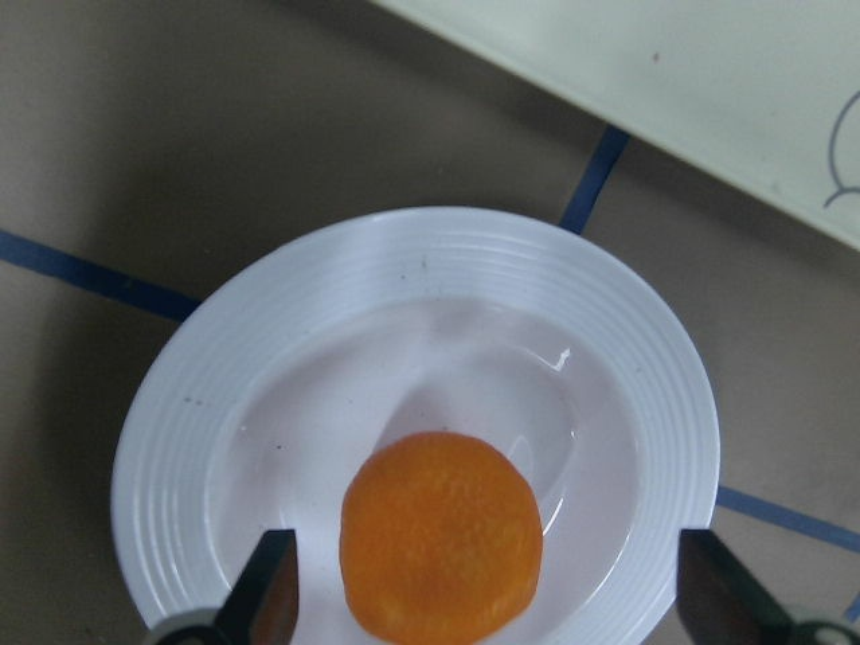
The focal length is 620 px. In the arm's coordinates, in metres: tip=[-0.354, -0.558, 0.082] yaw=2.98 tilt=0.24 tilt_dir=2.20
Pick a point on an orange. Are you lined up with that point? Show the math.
Orange: at (440, 518)
Spot straight below the gripper: (451, 469)
Error right in the image ≈ -0.005 m
Error up in the image ≈ -0.011 m
Image right, in the arm's axes = (cos(yaw), sin(yaw)) = (cos(2.98), sin(2.98)) = (-0.987, 0.161)
Image up, in the arm's axes = (-sin(yaw), cos(yaw)) = (-0.161, -0.987)
Move = error right × image right + error up × image up = -0.005 × (-0.987, 0.161) + (-0.011) × (-0.161, -0.987) = (0.007, 0.010) m
Goal = tip + move = (-0.354, -0.558) + (0.007, 0.010) = (-0.347, -0.548) m
Distance to move = √(0.007² + 0.010²) = 0.012 m
Lined up (within 0.02 m)? 0.012 < 0.02, so yes
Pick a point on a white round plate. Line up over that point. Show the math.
White round plate: at (491, 325)
Spot straight below the gripper: (451, 469)
Error right in the image ≈ 0.020 m
Error up in the image ≈ 0.038 m
Image right, in the arm's axes = (cos(yaw), sin(yaw)) = (cos(2.98), sin(2.98)) = (-0.987, 0.161)
Image up, in the arm's axes = (-sin(yaw), cos(yaw)) = (-0.161, -0.987)
Move = error right × image right + error up × image up = 0.020 × (-0.987, 0.161) + 0.038 × (-0.161, -0.987) = (-0.026, -0.034) m
Goal = tip + move = (-0.354, -0.558) + (-0.026, -0.034) = (-0.380, -0.592) m
Distance to move = √((-0.026)² + (-0.034)²) = 0.043 m
Lined up to begin with (within 0.02 m)? 0.043 ≥ 0.02, so no
